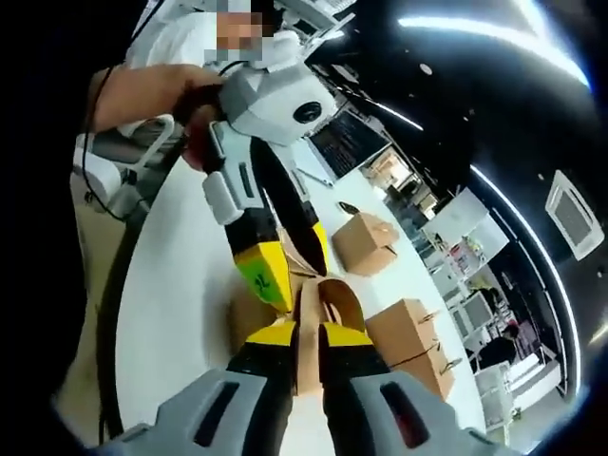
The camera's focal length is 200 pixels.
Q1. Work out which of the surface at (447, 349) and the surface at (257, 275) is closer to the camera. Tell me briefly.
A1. Closer: the surface at (257, 275)

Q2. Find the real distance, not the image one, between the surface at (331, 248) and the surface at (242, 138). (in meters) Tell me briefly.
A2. Roughly 0.31 metres.

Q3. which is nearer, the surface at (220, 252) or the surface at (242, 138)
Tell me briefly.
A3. The surface at (242, 138), it seems.

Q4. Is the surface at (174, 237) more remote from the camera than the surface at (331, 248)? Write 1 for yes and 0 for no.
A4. 0

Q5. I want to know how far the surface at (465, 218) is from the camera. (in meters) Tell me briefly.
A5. About 3.71 metres from the camera.

